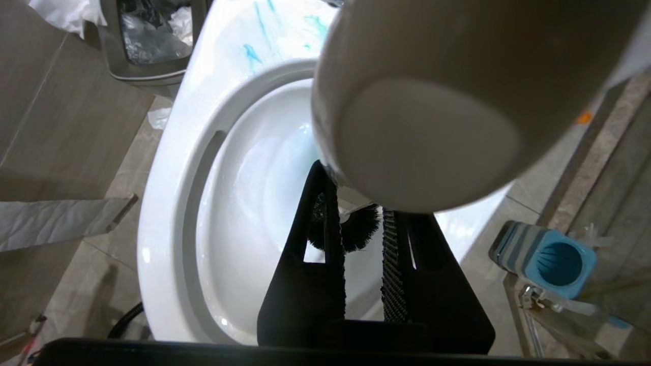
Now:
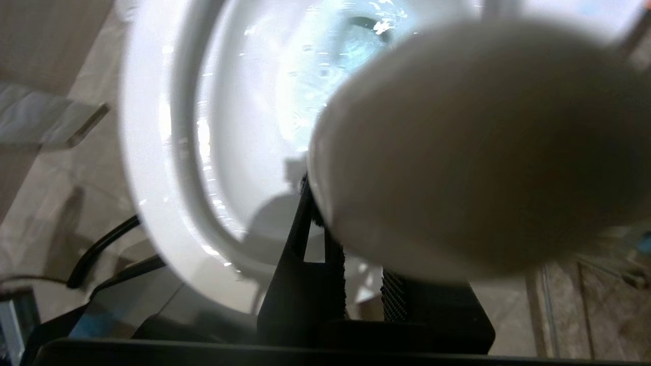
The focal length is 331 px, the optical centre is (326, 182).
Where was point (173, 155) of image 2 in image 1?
[173, 277]
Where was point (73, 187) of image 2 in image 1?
[109, 266]
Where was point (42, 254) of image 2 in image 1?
[81, 325]
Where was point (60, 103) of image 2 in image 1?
[99, 203]
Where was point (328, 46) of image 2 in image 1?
[306, 162]
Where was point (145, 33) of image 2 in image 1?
[154, 191]
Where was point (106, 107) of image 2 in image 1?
[136, 197]
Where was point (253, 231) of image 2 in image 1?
[239, 326]
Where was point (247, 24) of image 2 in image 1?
[236, 161]
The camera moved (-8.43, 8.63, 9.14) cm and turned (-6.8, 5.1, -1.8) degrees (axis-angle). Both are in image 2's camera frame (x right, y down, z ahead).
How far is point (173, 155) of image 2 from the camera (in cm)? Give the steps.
Match in image 1: (173, 277)
Lens distortion: small
Without the rotation = (173, 277) rotated by (6.8, -5.1, 1.8) degrees = (138, 234)
Parallax in y = 234 - 155 = 79 px
Pixels from centre = 234 - 182 = 52 px
Depth = (focal length * move down - pixels from centre * move ahead) / parallax = (331 * 8.63 - 52 * 9.14) / 79 = (2856.53 - 475.28) / 79 = 2381.25 / 79 = 30.1 cm
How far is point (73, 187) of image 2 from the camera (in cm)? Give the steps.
Match in image 1: (109, 266)
Lens distortion: small
Without the rotation = (109, 266) rotated by (6.8, -5.1, 1.8) degrees = (68, 222)
Parallax in y = 222 - 187 = 35 px
Pixels from centre = 222 - 182 = 40 px
Depth = (focal length * move down - pixels from centre * move ahead) / parallax = (331 * 8.63 - 40 * 9.14) / 35 = (2856.53 - 365.6) / 35 = 2490.93 / 35 = 71.2 cm
